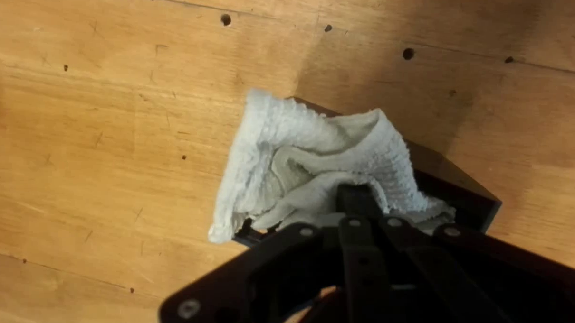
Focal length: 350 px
camera proximity the spot at pixel (x=41, y=76) vs the spot at pixel (x=26, y=260) ... The spot at pixel (x=41, y=76)
sensor-to-spot at pixel (x=333, y=208) distance ... 16.3 cm
the spot at pixel (x=333, y=208) → the spot at pixel (x=312, y=119) length ... 4.3 cm
front-most of the spot at pixel (x=312, y=119), the spot at pixel (x=124, y=195) ... The spot at pixel (x=312, y=119)
distance camera to the spot at pixel (x=103, y=133) ... 35.3 cm
